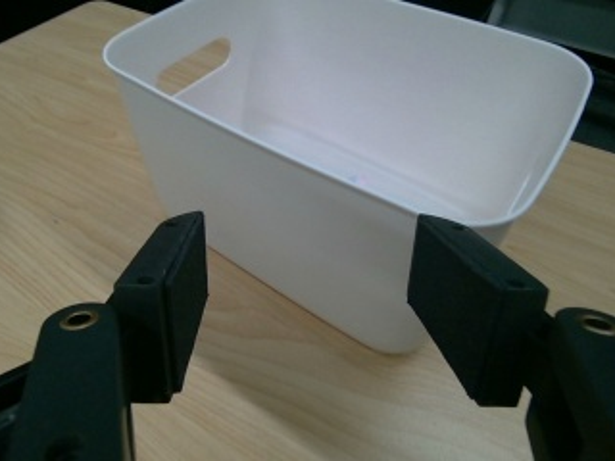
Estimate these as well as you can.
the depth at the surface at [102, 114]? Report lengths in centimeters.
44.7 centimeters.

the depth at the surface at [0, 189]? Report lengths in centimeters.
37.1 centimeters.

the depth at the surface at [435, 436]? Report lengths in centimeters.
25.5 centimeters.

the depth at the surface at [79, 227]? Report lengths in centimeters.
34.5 centimeters.

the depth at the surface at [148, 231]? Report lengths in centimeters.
34.5 centimeters.

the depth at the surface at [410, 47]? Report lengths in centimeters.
31.6 centimeters.

